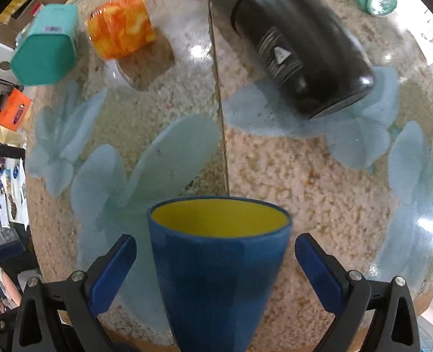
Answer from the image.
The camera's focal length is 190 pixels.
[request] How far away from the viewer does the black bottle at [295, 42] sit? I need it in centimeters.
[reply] 7.5 cm
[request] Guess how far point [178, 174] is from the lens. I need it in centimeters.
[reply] 14.3 cm
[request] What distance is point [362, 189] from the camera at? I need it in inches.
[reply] 4.7 in
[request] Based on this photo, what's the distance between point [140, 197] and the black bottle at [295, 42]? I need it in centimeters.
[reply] 15.5 cm
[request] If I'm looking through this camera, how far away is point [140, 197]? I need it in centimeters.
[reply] 14.8 cm
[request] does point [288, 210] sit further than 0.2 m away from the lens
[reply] no
